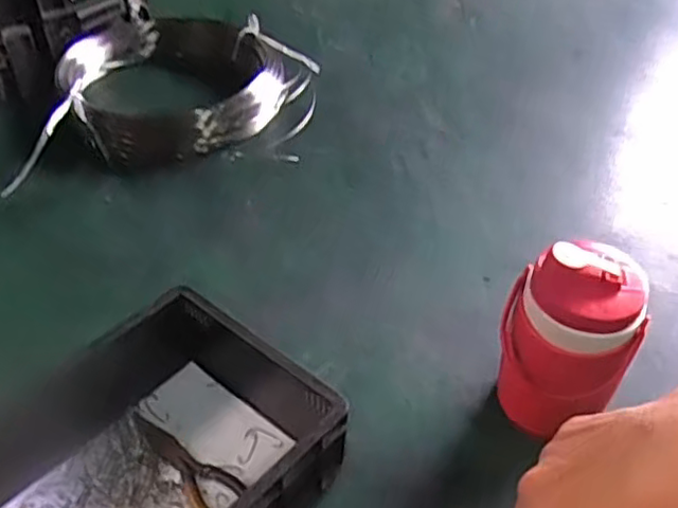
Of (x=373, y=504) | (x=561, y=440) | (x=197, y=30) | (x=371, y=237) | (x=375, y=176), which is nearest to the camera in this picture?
(x=561, y=440)

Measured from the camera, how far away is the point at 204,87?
1346 mm

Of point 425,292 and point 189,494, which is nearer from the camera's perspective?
point 189,494

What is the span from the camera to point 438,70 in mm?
1349

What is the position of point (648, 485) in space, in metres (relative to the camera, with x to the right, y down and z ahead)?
(0.108, 0.080, 0.230)

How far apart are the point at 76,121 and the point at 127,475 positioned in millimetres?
632

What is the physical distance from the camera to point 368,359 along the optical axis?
2.679 feet

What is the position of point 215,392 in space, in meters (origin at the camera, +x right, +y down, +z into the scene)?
(-0.140, 0.158, 0.781)

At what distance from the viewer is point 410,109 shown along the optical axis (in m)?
1.288

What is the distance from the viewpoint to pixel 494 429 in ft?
2.514

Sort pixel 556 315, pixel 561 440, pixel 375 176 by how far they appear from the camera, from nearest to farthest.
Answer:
1. pixel 561 440
2. pixel 556 315
3. pixel 375 176

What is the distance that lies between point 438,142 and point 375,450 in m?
0.599

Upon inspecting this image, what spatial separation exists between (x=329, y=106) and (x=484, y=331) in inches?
22.43

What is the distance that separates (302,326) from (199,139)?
508 millimetres

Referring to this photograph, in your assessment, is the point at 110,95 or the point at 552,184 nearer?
the point at 552,184

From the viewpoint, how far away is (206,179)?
106.8cm

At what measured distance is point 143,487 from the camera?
687mm

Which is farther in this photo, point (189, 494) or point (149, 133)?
point (149, 133)

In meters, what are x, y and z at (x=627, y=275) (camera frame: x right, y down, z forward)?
(0.275, 0.021, 0.639)

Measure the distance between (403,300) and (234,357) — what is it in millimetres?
228

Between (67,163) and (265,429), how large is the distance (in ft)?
1.931

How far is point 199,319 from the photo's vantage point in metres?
0.741

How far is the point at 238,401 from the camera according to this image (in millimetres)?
769
